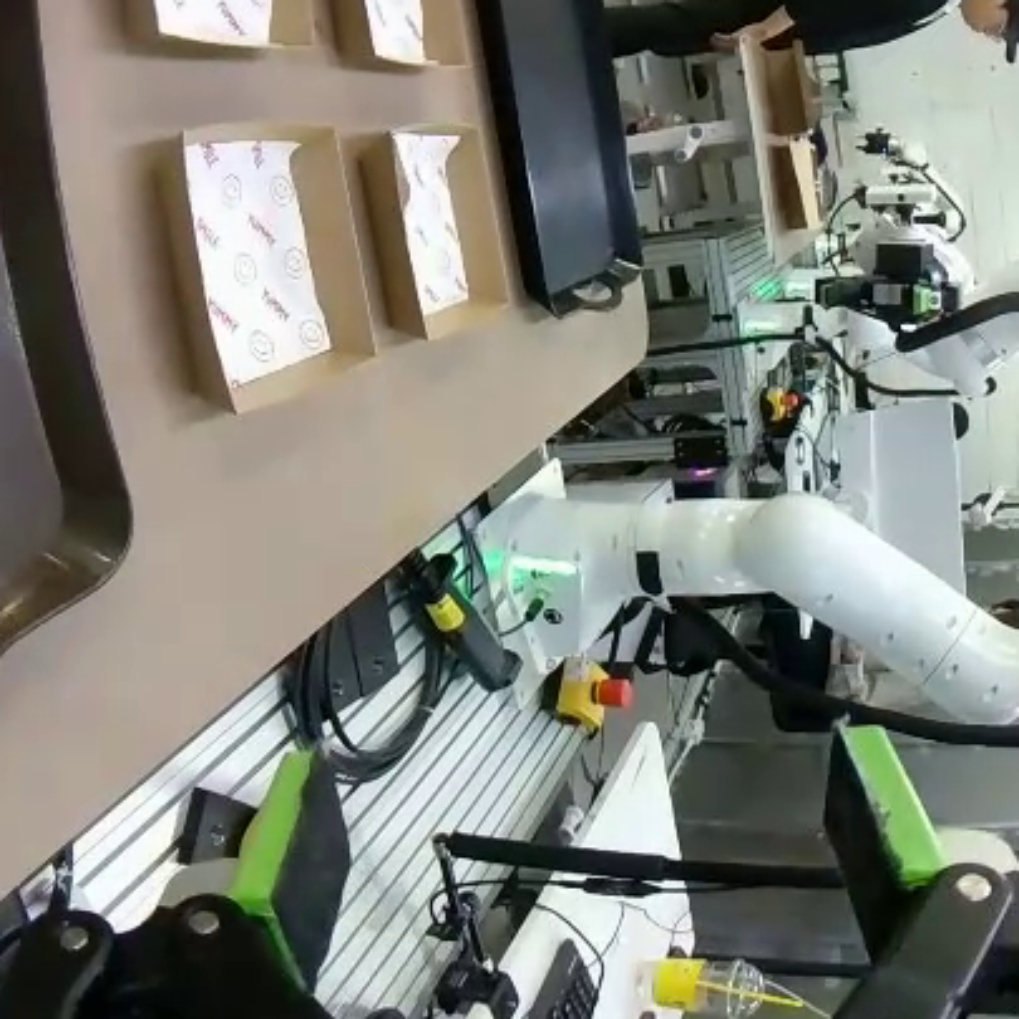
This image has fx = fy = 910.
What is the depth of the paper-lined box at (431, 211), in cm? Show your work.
Physical size ≈ 15.3 cm
Edges: (416, 129), (454, 329)
Size in the image = √((454 - 416)² + (329 - 129)²) = 204 px
Distance from the camera = focal length · physical size / size in the image = 910 · 15.3 / 204 = 68.2 cm
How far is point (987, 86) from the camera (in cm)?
415.3
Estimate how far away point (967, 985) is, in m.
0.08
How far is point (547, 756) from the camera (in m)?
1.11
